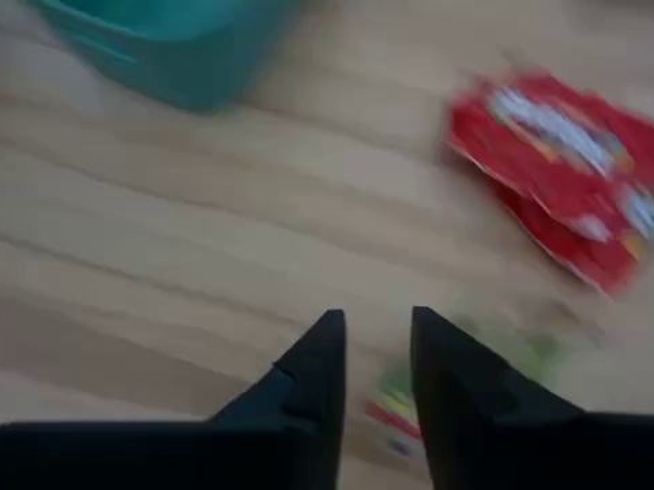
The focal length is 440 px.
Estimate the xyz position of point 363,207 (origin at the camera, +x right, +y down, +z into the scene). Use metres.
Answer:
(0.015, -0.016, 0.191)

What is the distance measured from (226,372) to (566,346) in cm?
13.4

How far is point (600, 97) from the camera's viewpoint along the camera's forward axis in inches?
7.46

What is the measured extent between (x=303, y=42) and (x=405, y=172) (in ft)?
0.269

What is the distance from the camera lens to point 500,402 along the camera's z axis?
0.060 metres

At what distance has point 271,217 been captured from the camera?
0.621 feet

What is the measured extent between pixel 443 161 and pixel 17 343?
192 mm

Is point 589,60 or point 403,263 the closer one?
point 403,263

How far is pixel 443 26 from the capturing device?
217mm

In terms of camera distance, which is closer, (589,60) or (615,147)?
(615,147)

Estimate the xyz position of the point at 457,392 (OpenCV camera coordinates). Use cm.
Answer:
(2.1, 2.4, 7.1)

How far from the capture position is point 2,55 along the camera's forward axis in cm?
21.1

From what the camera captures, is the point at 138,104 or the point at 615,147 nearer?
the point at 615,147

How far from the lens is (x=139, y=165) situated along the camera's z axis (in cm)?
19.6

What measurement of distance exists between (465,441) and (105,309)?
156 mm

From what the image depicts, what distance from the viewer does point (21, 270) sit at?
0.182 meters

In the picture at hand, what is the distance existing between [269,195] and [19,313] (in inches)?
4.39

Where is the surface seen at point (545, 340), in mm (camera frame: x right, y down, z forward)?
(87, 38, 175)

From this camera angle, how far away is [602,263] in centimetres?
17.7

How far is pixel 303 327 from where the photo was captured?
177 millimetres

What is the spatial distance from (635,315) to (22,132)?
27.6 centimetres
